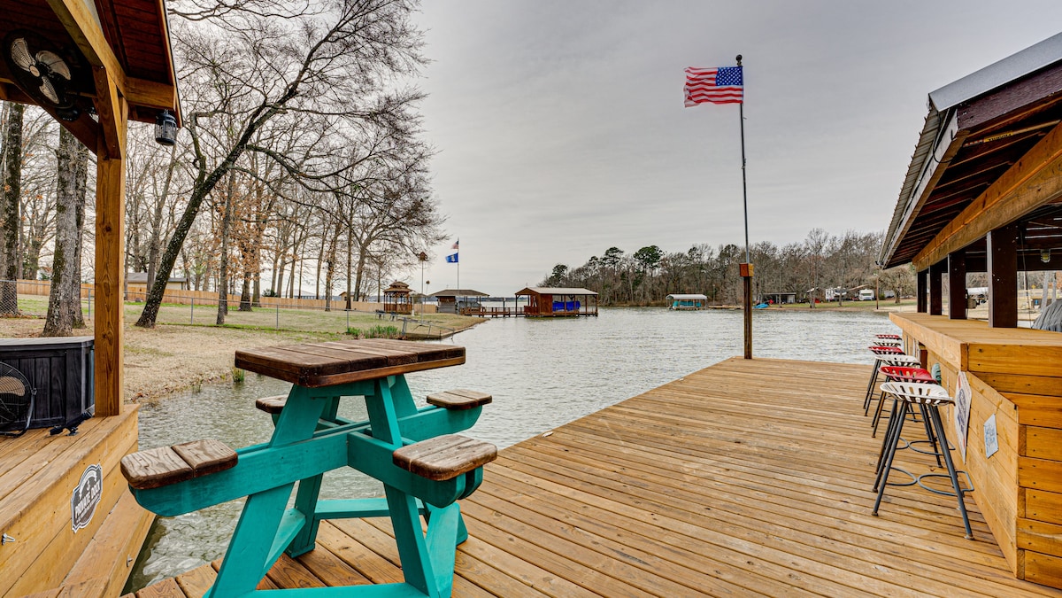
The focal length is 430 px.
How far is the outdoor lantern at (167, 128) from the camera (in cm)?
319.7
